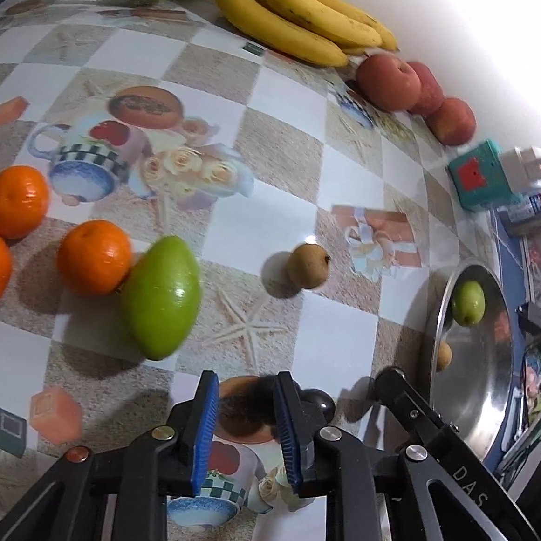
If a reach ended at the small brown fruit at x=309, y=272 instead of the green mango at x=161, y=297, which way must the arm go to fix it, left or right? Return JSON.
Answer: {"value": "left"}
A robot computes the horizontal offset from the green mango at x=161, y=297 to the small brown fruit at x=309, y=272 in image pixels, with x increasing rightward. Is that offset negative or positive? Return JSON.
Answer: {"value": "positive"}
